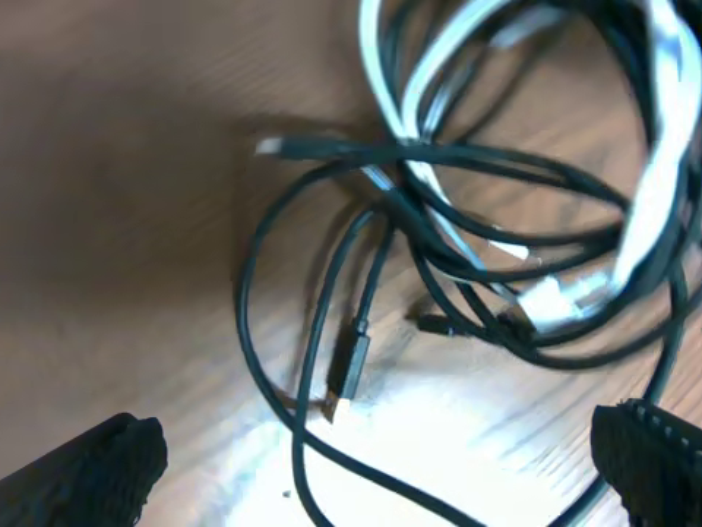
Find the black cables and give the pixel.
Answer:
[351, 359]

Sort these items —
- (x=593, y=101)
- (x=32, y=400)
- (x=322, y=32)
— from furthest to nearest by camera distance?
(x=593, y=101) > (x=322, y=32) > (x=32, y=400)

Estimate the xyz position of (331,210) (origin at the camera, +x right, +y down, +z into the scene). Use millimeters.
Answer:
(-8, -24, 211)

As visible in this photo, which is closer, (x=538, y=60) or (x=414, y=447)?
(x=414, y=447)

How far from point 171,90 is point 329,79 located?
6.7 cm

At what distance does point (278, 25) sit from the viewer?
21.1 centimetres

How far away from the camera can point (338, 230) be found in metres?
0.21

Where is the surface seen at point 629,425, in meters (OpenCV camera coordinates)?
(0.050, 0.029, 0.082)

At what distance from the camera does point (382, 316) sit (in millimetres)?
213

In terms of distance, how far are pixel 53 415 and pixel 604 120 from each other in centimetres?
28.4

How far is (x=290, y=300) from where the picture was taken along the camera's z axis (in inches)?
8.11

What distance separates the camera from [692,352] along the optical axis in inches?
9.45

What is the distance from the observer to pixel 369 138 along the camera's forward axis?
21.5 cm

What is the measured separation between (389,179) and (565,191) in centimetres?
9.8

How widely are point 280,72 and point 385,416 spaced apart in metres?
0.16

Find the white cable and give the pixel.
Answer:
(556, 299)

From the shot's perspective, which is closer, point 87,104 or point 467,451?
point 87,104

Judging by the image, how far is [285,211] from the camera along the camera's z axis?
208 mm

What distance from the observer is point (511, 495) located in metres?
0.22
